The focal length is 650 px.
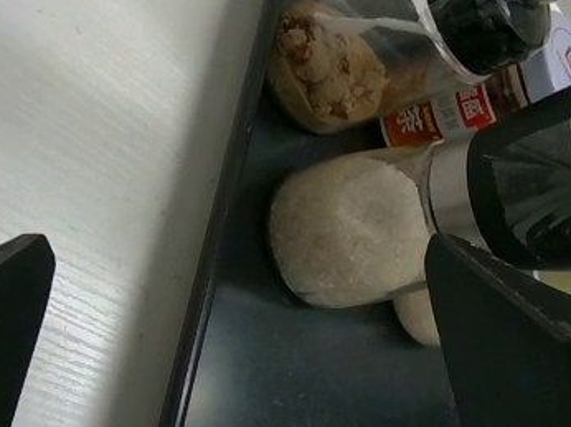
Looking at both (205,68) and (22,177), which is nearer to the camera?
(22,177)

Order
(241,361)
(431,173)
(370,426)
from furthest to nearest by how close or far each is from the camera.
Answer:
(370,426) → (241,361) → (431,173)

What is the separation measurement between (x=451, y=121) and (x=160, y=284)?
0.164m

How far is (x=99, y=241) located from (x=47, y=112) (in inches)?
1.83

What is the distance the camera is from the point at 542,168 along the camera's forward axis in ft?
0.615

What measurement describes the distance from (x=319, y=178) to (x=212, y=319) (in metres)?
0.069

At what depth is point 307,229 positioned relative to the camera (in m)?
0.253

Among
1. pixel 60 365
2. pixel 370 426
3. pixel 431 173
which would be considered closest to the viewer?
pixel 60 365

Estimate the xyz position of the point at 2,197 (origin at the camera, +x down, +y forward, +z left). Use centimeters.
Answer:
(-0.5, 19.4, 8.7)

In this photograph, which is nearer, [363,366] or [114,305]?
[114,305]

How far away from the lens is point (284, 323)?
0.268 metres

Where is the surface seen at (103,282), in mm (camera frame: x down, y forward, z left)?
(23, 214, 61)

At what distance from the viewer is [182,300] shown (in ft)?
0.771

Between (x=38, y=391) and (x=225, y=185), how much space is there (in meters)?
0.092

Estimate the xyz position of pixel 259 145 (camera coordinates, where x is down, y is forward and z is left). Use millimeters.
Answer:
(-29, 277, 11)

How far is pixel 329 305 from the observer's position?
0.271 metres

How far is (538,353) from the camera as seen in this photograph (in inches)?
3.58

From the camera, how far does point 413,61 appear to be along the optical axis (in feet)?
0.816

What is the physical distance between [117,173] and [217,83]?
6.7 cm

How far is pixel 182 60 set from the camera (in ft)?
0.841

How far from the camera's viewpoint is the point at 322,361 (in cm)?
28.1

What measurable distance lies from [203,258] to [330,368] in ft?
0.309

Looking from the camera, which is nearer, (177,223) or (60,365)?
(60,365)
